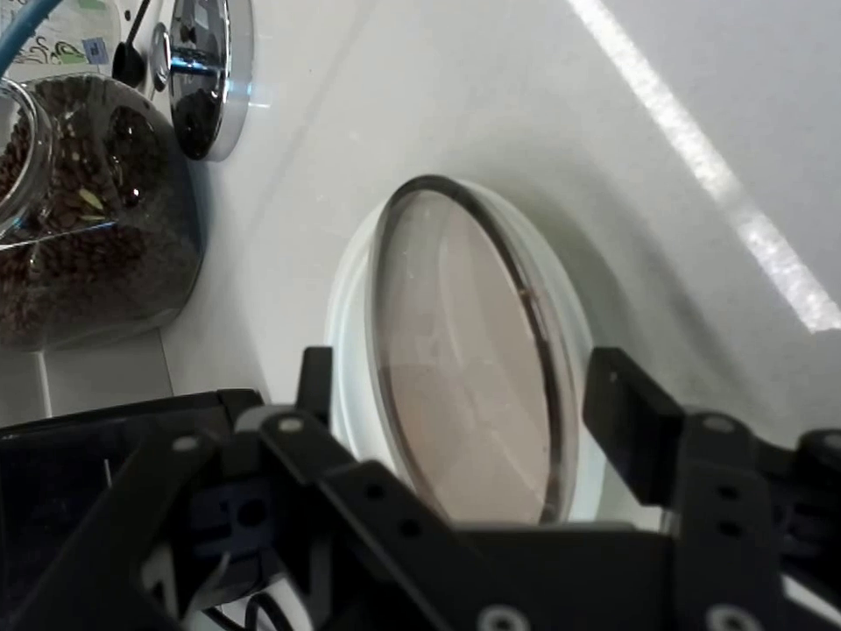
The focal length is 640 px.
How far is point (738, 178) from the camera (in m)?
0.15
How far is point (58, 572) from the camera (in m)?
0.09
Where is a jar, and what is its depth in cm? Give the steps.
Pixel: (48, 265)
Endpoints: (13, 82), (67, 344)
Apparent span = √((67 − 13)² + (344 − 82)²) = 268 px
True span ≈ 19.2 cm
Distance from the camera = focal length × true span ÷ apparent span = 640 × 19.2 ÷ 268 = 45.9 cm
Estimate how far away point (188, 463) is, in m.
0.11
